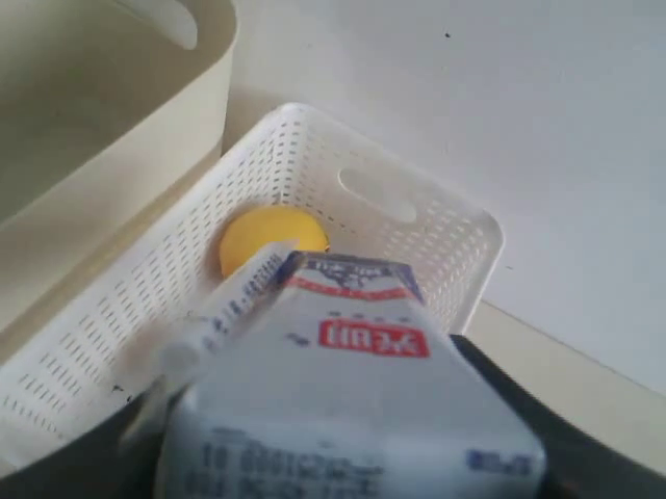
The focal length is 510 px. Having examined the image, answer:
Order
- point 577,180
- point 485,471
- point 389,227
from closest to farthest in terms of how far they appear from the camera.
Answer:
point 485,471
point 577,180
point 389,227

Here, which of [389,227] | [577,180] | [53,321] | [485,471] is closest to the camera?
[485,471]

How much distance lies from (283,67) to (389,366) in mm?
236

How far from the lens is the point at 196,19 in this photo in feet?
0.855

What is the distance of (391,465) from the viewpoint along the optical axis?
60 millimetres

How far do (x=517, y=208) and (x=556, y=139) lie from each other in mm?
50

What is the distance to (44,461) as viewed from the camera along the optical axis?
6.8 cm

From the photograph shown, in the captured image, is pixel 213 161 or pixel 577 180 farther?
pixel 213 161

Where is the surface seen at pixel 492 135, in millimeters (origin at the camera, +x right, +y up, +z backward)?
(79, 45, -250)

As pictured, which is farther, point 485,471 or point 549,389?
point 549,389

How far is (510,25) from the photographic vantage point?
208 mm

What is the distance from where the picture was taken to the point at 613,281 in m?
0.282

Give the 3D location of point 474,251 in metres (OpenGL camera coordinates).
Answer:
(0.079, -0.012, -0.285)

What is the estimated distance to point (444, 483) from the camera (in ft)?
0.203

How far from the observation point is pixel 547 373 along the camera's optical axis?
1.079 feet

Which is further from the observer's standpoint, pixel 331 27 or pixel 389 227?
pixel 389 227

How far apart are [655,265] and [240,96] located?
0.802ft

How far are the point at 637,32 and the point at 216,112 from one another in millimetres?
182

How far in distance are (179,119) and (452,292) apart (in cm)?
16.9

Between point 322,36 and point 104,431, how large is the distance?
22.0 cm

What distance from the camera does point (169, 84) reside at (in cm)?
32.5

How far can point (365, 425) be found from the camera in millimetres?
62

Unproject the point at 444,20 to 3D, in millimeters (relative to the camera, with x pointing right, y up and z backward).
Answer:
(48, 89, -219)
